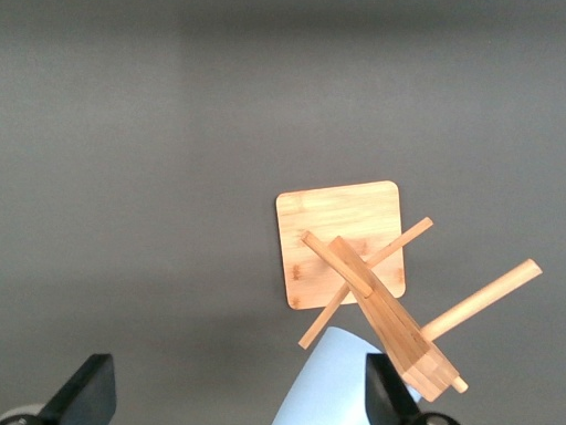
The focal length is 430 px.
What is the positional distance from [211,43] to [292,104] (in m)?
0.130

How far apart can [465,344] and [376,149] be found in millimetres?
305

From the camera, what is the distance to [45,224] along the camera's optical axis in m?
0.566

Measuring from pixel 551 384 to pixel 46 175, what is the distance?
2.514 feet

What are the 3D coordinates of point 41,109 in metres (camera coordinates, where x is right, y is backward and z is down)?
(-0.319, -0.547, -0.137)

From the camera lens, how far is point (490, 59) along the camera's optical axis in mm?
566

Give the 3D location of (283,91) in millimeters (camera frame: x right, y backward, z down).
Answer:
(0, -559, -157)

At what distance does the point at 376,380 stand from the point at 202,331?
0.497 m

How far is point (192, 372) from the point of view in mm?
602

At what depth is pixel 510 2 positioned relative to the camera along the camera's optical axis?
559 mm

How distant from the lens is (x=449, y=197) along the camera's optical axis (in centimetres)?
58.7

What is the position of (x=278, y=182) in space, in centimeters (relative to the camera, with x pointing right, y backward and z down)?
(-0.7, -57.3, -4.0)

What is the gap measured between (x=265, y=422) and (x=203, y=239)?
0.284 meters

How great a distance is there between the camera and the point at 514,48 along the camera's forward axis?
0.566 metres

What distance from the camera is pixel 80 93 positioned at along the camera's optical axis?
547mm

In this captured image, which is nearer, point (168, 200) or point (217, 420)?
point (168, 200)

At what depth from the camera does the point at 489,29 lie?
0.562 meters

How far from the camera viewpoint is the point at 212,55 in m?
0.549

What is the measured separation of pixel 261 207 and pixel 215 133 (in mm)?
116

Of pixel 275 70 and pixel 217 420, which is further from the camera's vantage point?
pixel 217 420
